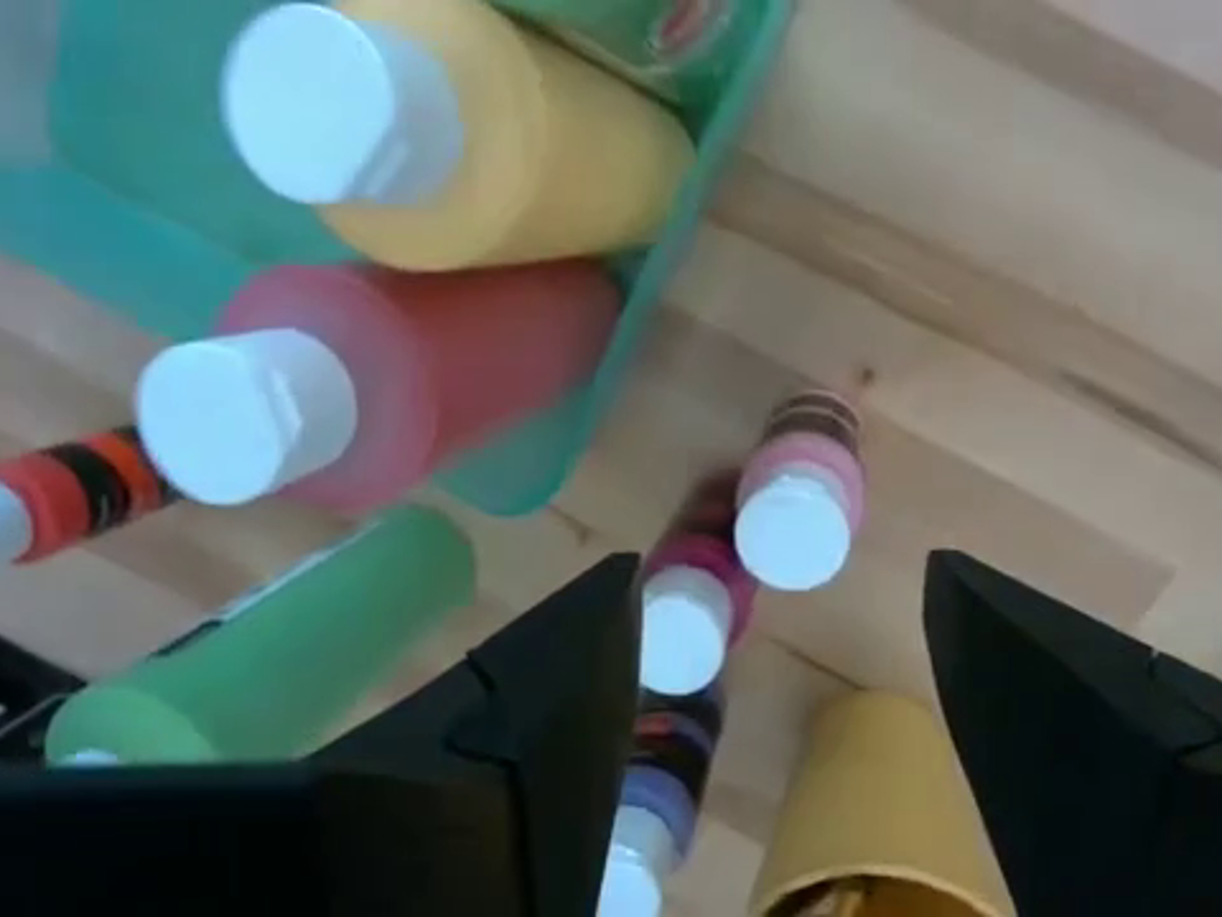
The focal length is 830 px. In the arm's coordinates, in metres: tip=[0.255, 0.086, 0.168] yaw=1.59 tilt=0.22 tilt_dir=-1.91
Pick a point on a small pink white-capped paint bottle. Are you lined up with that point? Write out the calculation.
Small pink white-capped paint bottle: pixel (798, 513)
Going straight down, the gripper lands at: (865, 361)
Offset right in the image ≈ -0.010 m
Offset up in the image ≈ -0.019 m
Image right, in the arm's axes = (cos(yaw), sin(yaw)) = (cos(1.59), sin(1.59)) = (-0.019, 1.000)
Image up, in the arm's axes = (-sin(yaw), cos(yaw)) = (-1.000, -0.019)
Move = offset right × image right + offset up × image up = -0.010 × (-0.019, 1.000) + (-0.019) × (-1.000, -0.019) = (0.019, -0.010) m
Target = tip + move = (0.255, 0.086) + (0.019, -0.010) = (0.274, 0.076) m
Distance to move = √(0.019² + (-0.010)²) = 0.021 m
Lined up (within 0.02 m)? 0.021 ≥ 0.02, so no
